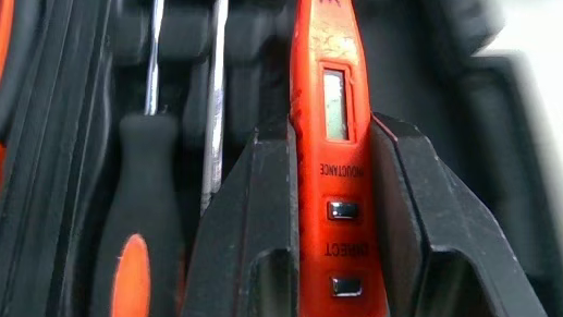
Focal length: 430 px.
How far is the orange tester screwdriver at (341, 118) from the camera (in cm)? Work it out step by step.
True size ≈ 1.7 cm
Opposite edges: (291, 120), (372, 117)
Apparent size = sqrt((372 - 291)^2 + (120 - 117)^2) = 81 px
Distance = focal length * true size / apparent size = 430 * 1.7 / 81 = 9.0 cm
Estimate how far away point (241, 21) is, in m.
0.149
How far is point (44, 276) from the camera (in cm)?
10.4
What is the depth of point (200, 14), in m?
0.148
